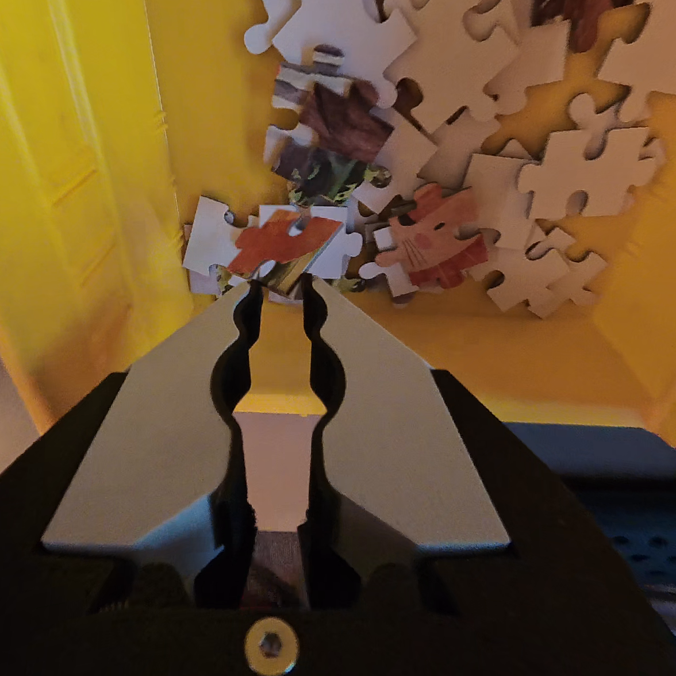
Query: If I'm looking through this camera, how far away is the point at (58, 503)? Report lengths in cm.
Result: 6.6 centimeters
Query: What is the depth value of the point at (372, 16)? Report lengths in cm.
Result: 14.2 centimeters
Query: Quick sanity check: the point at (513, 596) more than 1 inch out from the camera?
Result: Yep
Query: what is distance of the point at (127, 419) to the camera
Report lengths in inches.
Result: 3.2 inches
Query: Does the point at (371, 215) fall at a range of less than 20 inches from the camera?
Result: Yep
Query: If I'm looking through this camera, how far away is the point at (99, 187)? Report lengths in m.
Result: 0.124 meters
